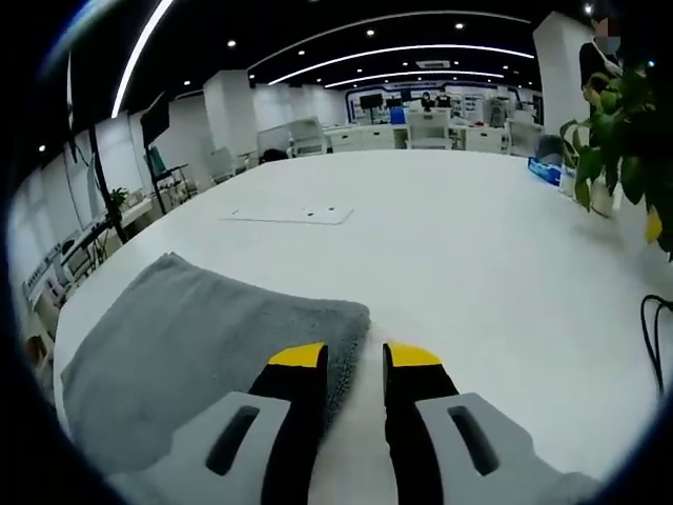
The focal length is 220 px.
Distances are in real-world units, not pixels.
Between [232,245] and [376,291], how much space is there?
225 millimetres

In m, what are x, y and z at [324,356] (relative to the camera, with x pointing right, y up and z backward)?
(-0.011, -0.053, -0.096)

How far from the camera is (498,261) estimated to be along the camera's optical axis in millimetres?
182

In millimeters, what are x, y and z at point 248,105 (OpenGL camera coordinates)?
(-2007, 2811, -3539)

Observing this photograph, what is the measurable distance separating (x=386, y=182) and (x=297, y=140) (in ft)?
8.587

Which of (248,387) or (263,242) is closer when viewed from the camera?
(248,387)

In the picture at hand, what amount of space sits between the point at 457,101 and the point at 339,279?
6258 mm

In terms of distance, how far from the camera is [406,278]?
0.188 metres

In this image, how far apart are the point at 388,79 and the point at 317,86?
2.172 metres

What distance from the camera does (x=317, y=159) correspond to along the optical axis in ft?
2.677

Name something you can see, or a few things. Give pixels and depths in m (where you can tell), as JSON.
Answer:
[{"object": "plant", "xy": [620, 105]}, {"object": "towel", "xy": [189, 358], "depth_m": 0.134}]

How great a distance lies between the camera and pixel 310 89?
558.9 centimetres

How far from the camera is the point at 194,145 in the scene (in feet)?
11.713

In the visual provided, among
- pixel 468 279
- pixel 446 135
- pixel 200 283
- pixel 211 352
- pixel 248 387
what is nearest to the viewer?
pixel 248 387

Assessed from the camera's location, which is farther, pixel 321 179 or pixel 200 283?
pixel 321 179

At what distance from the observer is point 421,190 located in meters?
0.365

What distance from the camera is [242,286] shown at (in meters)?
0.208

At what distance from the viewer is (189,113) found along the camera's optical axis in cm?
328.0
